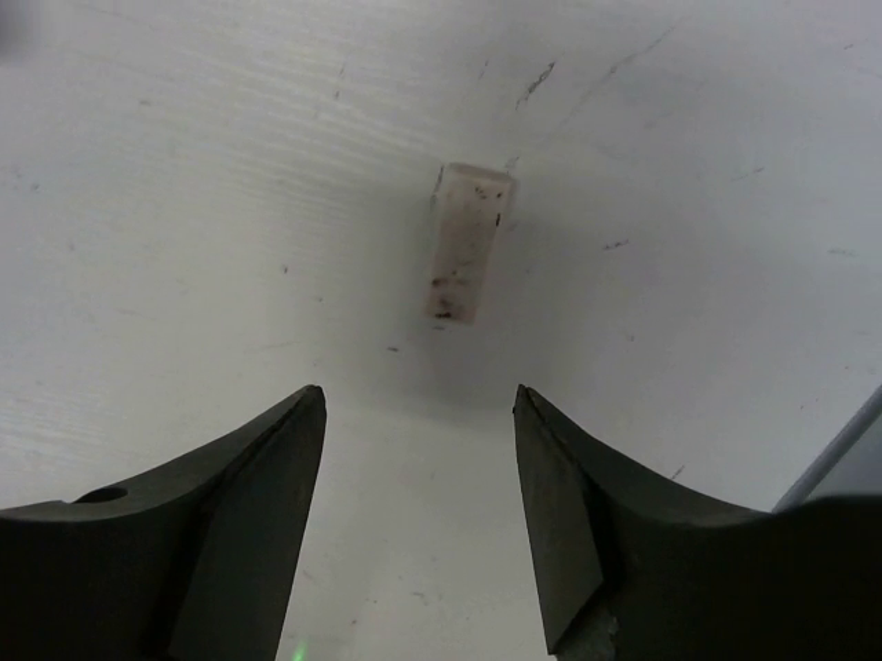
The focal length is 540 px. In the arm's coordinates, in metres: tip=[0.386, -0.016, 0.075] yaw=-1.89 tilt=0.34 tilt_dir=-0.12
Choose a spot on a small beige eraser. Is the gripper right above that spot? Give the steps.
Small beige eraser: at (473, 196)
Going straight down, the gripper lands at: (436, 294)
Offset right in the image ≈ 0.012 m
Offset up in the image ≈ 0.038 m
Image right, in the arm's axes = (cos(yaw), sin(yaw)) = (cos(-1.89), sin(-1.89)) = (-0.314, -0.949)
Image up, in the arm's axes = (-sin(yaw), cos(yaw)) = (0.949, -0.314)
Move = offset right × image right + offset up × image up = 0.012 × (-0.314, -0.949) + 0.038 × (0.949, -0.314) = (0.032, -0.023) m
New position = tip + move = (0.386, -0.016) + (0.032, -0.023) = (0.418, -0.039) m
Distance to move = √(0.032² + (-0.023)²) = 0.039 m
Lined up (within 0.02 m)? 0.039 ≥ 0.02, so no
